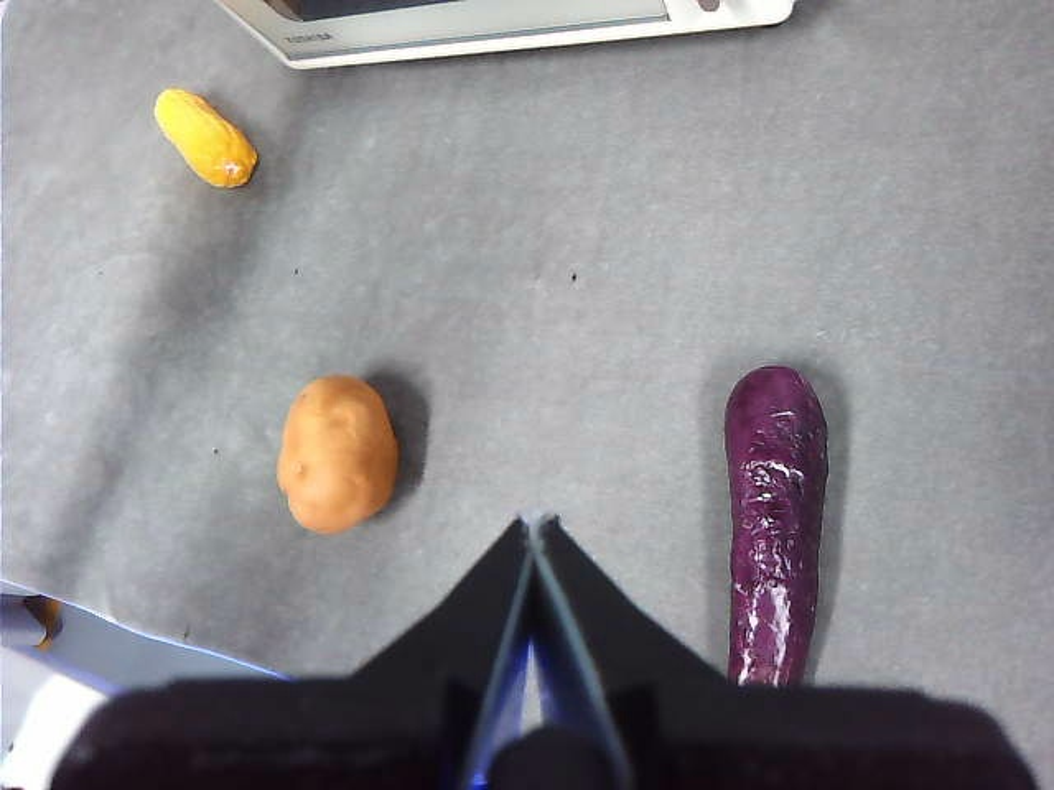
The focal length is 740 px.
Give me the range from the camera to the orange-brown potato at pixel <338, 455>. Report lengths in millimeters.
399 mm.

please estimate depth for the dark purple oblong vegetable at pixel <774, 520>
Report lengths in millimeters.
310 mm.

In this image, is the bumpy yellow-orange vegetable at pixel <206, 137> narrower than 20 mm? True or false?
False.

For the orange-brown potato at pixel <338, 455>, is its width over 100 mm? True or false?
False.

